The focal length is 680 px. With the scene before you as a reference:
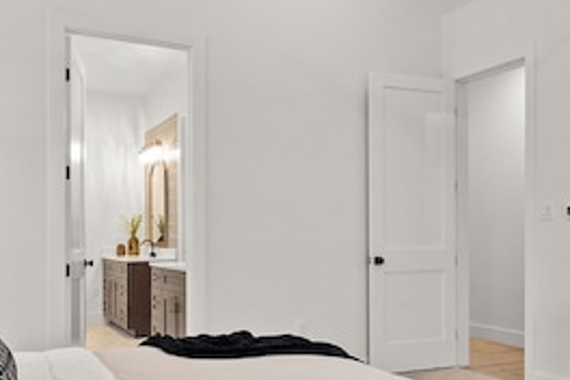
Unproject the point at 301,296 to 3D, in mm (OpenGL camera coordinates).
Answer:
(121, -739, -4646)

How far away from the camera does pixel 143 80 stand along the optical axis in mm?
7500

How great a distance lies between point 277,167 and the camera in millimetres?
4636

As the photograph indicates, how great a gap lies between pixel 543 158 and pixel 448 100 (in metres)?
1.02

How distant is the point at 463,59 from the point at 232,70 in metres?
1.77

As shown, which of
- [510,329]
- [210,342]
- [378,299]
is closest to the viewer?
[210,342]

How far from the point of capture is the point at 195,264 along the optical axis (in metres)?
4.34

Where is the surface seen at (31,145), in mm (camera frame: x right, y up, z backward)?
(-1412, 238, -3985)

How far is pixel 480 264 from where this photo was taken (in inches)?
266

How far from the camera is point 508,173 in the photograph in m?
6.57

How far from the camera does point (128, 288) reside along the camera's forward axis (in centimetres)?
652

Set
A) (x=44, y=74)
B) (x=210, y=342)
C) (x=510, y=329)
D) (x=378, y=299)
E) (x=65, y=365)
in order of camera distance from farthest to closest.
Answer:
1. (x=510, y=329)
2. (x=378, y=299)
3. (x=44, y=74)
4. (x=210, y=342)
5. (x=65, y=365)

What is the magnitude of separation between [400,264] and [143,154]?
4.00 metres

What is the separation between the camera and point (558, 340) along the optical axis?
420cm

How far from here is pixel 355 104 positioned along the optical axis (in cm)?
490

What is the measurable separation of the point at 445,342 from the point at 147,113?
15.2ft

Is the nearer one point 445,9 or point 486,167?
point 445,9

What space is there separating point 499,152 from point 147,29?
151 inches

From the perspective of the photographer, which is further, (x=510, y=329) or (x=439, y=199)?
(x=510, y=329)

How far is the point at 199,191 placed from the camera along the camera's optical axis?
437 cm

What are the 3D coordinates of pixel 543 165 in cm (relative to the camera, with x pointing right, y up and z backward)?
(170, 16, -438)

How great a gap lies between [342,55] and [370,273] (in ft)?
5.11
